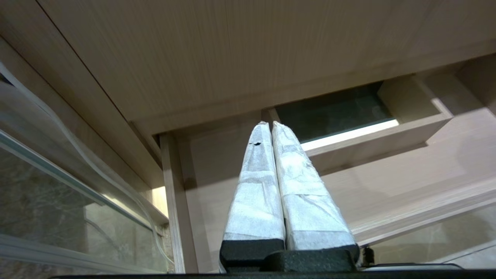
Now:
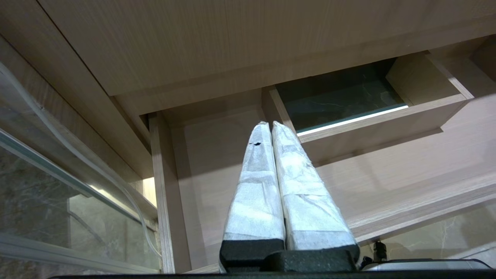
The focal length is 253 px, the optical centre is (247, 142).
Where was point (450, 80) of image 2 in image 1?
[433, 100]
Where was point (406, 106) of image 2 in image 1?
[394, 121]
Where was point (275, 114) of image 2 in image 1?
hidden
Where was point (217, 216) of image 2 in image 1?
[221, 224]
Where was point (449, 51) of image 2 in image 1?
[435, 70]
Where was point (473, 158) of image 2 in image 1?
[454, 170]
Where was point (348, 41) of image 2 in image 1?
[338, 69]
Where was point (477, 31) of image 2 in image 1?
[456, 57]
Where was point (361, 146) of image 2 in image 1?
[352, 159]
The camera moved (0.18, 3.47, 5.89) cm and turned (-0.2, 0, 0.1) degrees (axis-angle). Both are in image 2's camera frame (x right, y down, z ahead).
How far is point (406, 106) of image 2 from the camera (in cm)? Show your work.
In image 1: (394, 121)
Lens distortion: small
Corrected for the turn = (394, 121) rotated by (0.2, 0, -0.1) degrees = (394, 120)
Shift in y = 120 - 106 = 14 px
Pixels from centre = 120 - 142 = -22 px
Depth = (focal length * move down - pixels from centre * move ahead) / shift = (253 * 3.47 - (-22) * 5.89) / 14 = (877.91 - (-129.58)) / 14 = 1007.49 / 14 = 72.0 cm
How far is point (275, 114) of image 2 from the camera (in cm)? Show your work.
In image 1: hidden, so can't triangulate
Depth: about 58.1 cm
